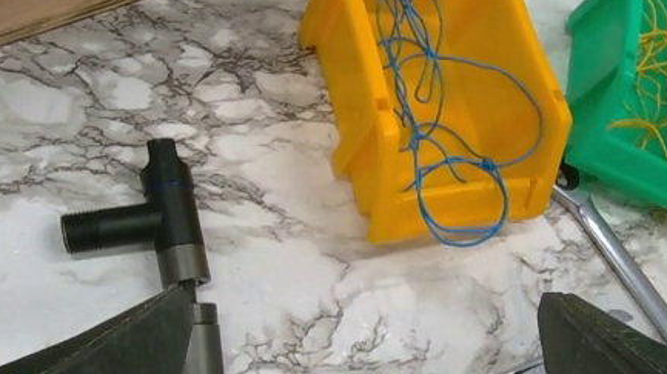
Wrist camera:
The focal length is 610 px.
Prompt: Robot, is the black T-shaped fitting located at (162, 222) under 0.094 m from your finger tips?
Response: no

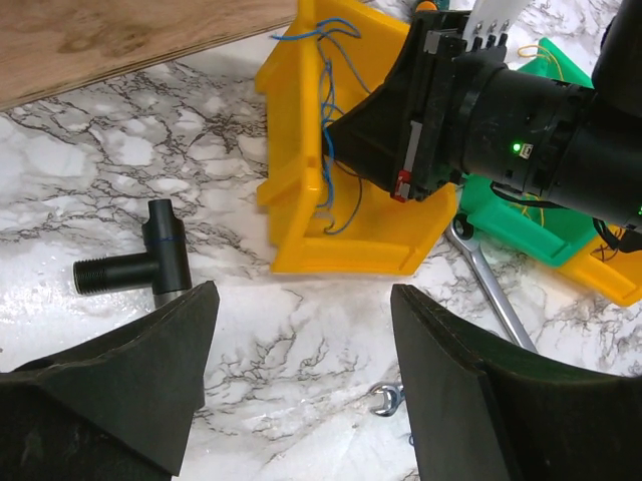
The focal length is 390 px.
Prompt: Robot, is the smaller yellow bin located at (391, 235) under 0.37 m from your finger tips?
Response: yes

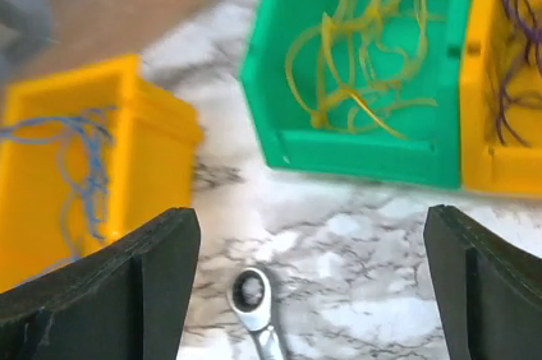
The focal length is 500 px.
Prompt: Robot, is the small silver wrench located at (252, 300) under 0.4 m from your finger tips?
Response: yes

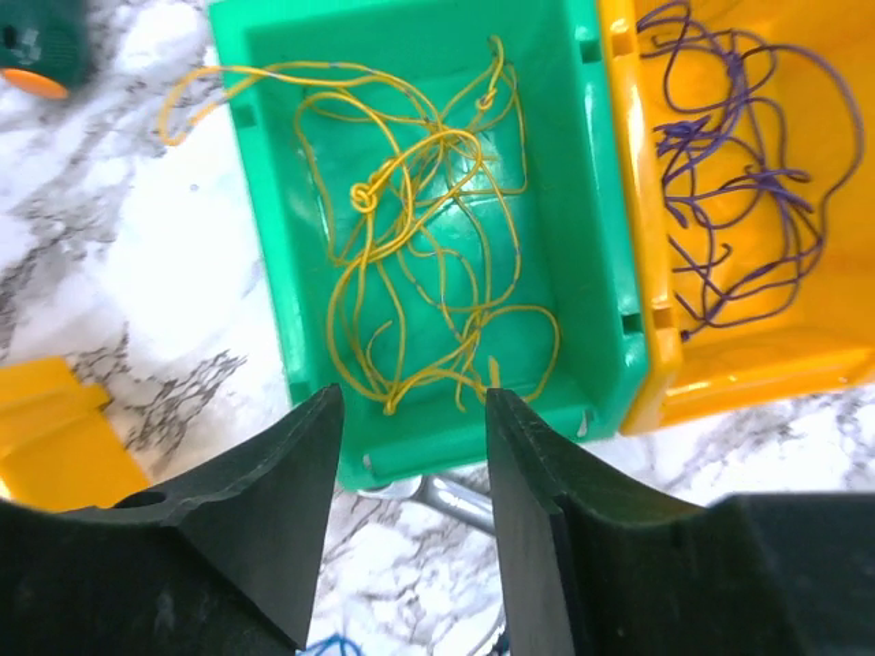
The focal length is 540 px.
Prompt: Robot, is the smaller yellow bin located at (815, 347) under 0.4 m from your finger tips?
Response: yes

